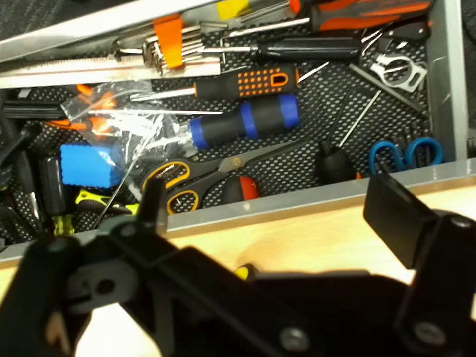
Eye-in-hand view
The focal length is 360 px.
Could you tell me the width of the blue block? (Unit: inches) 1.8 inches
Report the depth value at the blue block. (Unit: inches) I'd say 15.4 inches.
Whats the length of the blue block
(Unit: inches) About 2.8 inches, I think.
